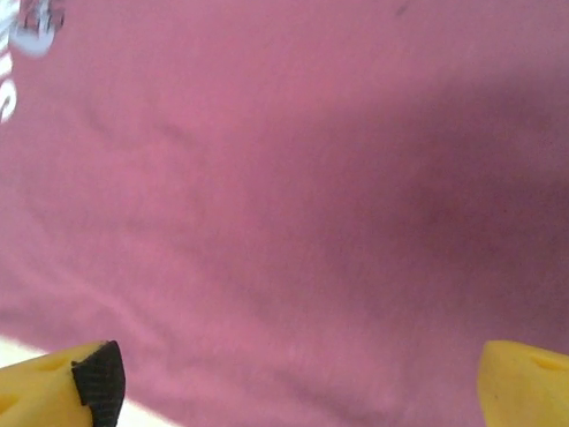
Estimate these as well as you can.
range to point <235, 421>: 17.8cm.
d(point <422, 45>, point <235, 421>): 16.2cm.
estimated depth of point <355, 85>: 18.0cm.
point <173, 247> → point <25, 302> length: 10.3cm.
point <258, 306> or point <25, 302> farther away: Point <25, 302>.
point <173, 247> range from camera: 20.8cm.
